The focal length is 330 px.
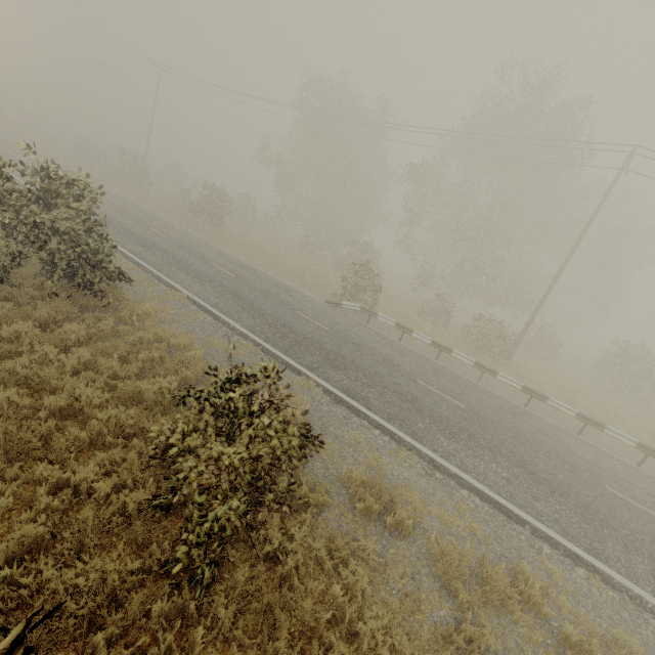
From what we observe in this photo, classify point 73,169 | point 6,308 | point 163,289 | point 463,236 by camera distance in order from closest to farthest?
point 6,308 < point 163,289 < point 463,236 < point 73,169

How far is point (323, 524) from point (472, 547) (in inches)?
114

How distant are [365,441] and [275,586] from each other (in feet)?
12.7

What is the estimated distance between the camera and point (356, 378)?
34.1ft

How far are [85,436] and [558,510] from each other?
9931mm

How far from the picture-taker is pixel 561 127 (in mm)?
21453

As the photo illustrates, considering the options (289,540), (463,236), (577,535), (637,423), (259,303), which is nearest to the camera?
(289,540)

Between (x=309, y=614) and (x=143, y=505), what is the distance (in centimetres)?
257

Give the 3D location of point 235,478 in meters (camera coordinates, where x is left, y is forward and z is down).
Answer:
(1.14, 4.08, 1.88)

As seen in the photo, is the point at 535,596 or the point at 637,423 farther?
the point at 637,423

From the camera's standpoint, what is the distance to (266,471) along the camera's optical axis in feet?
13.4

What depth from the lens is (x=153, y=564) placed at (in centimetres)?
378

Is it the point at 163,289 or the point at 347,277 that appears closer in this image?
the point at 163,289

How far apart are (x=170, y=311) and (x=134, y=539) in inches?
298

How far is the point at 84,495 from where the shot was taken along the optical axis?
461cm

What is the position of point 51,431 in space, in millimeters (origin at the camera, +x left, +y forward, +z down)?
(4520, 5367, 1702)

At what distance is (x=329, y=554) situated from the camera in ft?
16.9

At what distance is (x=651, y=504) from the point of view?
365 inches

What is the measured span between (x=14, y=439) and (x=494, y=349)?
19.4 meters

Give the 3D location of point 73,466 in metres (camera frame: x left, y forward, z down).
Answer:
(3.78, 4.87, 2.06)

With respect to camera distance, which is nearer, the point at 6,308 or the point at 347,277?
the point at 6,308

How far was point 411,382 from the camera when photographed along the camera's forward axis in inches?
452
